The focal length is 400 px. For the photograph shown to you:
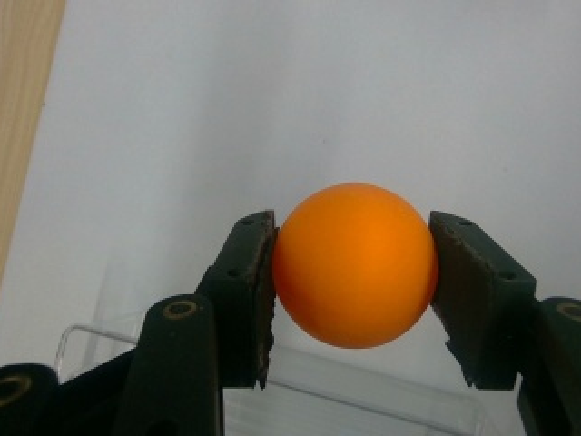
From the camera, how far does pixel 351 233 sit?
78 millimetres

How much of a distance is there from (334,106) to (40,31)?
294 mm

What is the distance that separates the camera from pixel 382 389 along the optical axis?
10.60 inches

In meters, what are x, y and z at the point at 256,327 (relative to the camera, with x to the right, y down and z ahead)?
(-0.006, 0.020, 0.072)

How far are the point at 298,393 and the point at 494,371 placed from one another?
0.784ft

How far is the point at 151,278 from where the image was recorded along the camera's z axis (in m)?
0.318

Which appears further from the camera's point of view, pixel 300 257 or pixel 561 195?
pixel 561 195

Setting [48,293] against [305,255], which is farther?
[48,293]

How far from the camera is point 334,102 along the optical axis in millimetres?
292

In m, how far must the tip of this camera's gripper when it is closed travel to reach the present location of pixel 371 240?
0.036

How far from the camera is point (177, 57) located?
326 mm

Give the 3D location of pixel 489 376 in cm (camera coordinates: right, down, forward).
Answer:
(3.5, 2.8, 6.7)

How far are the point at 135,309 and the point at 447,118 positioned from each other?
0.910ft

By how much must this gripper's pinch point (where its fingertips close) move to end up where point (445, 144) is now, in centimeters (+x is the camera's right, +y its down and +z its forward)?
(9.2, -5.9, 15.8)

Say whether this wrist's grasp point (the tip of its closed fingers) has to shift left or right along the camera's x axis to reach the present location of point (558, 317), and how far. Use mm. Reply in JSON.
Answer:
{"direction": "right", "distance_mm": 26}

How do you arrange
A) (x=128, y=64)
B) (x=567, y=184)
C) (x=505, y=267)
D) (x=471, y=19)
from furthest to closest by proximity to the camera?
1. (x=128, y=64)
2. (x=471, y=19)
3. (x=567, y=184)
4. (x=505, y=267)

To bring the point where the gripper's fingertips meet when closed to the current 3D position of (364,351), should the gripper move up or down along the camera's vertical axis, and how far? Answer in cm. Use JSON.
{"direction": "down", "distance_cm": 8.6}

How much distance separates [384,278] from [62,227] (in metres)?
0.338

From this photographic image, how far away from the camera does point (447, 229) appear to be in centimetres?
8.5

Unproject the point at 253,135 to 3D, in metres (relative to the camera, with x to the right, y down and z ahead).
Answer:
(-0.028, -0.063, 0.306)

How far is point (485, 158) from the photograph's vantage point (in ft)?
0.864

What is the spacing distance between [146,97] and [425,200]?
0.778ft

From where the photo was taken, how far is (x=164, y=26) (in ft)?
1.085

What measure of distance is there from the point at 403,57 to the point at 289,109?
0.302ft

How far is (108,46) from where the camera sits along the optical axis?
0.342 meters

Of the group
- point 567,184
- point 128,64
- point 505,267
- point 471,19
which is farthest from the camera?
point 128,64

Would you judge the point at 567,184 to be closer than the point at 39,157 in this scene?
Yes
